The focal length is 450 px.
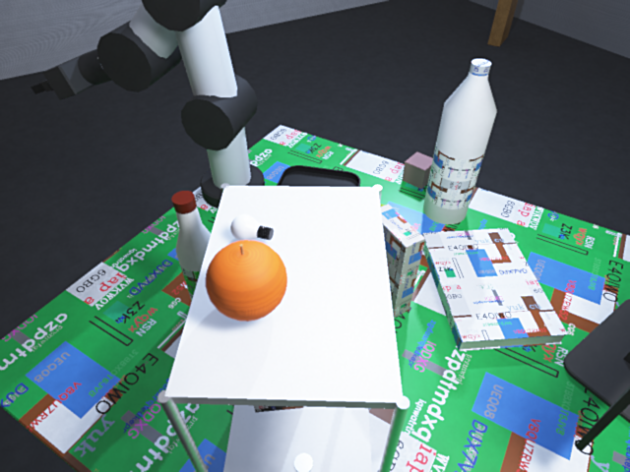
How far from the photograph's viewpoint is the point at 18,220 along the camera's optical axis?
2.066m

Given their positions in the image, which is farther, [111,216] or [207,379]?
[111,216]

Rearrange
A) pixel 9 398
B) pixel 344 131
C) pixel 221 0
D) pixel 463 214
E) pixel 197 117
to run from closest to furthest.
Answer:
pixel 9 398, pixel 221 0, pixel 197 117, pixel 463 214, pixel 344 131

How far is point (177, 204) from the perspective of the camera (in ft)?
1.950

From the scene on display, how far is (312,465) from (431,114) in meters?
2.527

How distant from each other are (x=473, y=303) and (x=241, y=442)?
41.3 centimetres

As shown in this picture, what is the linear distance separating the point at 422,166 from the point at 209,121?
0.453m

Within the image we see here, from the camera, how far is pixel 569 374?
660 millimetres

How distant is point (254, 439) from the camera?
0.587 m

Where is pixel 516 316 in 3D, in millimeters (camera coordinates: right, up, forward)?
(318, -127, 708)

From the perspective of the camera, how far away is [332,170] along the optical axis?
1014 mm

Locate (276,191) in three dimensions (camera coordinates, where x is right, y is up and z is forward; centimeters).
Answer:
(-4.6, 5.3, 53.6)

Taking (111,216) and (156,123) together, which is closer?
(111,216)

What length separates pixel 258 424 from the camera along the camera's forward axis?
601 millimetres

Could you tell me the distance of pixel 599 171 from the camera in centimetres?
230.9

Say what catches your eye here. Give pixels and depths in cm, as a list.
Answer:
- book (489, 291): 74.5 cm
- bulb (249, 229): 45.6 cm
- coin (303, 462): 56.4 cm
- bottle (461, 147): 78.2 cm

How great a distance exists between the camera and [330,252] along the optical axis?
1.513 feet

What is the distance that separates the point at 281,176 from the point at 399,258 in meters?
0.431
